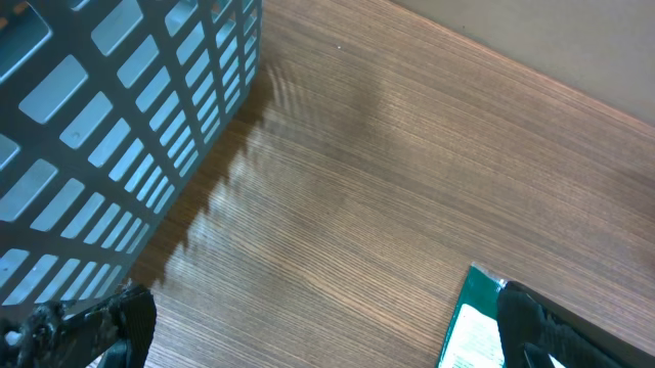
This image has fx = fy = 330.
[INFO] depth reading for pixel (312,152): 36.1cm
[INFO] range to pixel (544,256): 35.1cm
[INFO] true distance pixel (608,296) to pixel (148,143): 45.0cm
